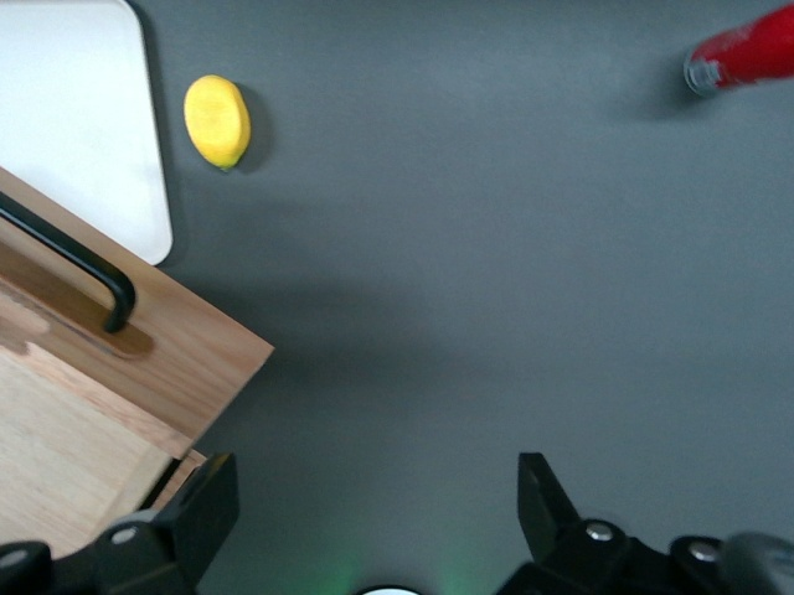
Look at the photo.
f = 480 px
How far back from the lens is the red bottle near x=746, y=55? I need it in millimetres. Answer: 375
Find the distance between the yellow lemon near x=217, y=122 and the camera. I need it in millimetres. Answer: 447
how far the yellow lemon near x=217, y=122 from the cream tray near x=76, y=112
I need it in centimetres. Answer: 16.7
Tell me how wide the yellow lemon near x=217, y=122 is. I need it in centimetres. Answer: 5.9
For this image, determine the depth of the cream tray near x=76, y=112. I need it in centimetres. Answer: 48.5
